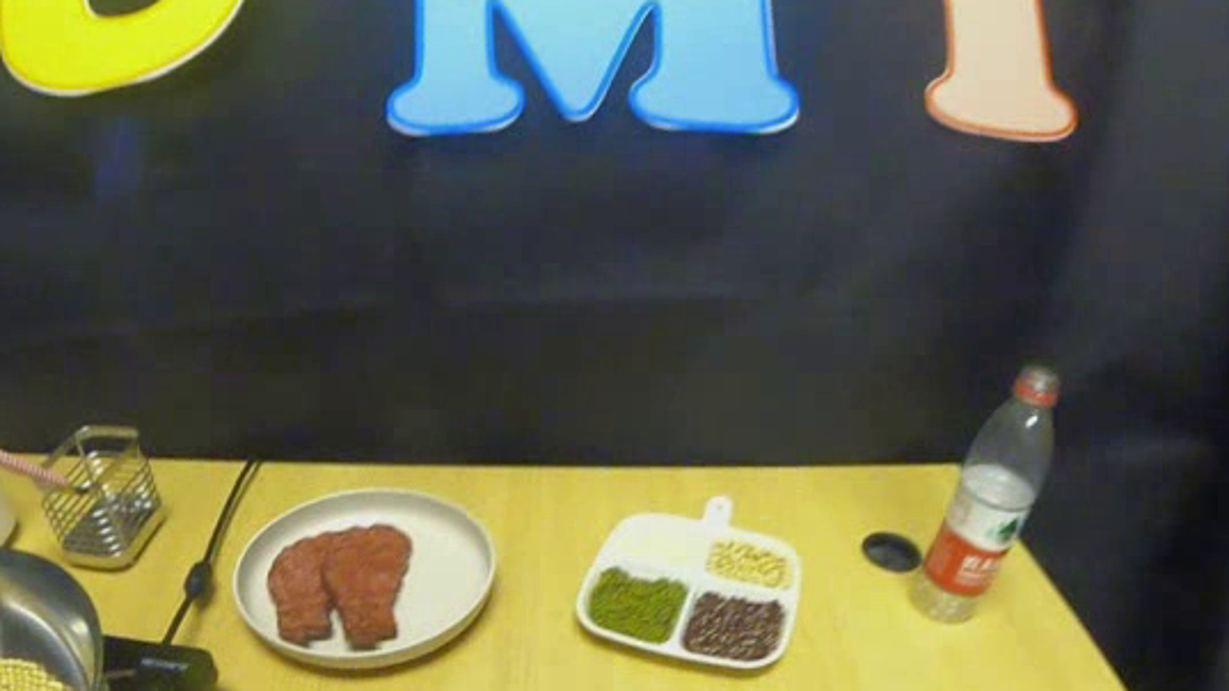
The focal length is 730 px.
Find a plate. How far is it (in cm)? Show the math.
Position in the image: (447, 580)
Opposite edges: (235, 590), (493, 568)
Size in the image = sqrt((493 - 235)**2 + (590 - 568)**2) = 259 px
Actual size ~ 20.9 cm
Depth = focal length * actual size / size in the image = 730 * 20.9 / 259 = 58.9 cm
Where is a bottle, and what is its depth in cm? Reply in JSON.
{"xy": [1008, 458], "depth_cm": 43.4}
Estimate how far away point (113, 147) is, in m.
0.585
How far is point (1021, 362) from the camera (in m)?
0.662
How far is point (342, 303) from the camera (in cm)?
67.3
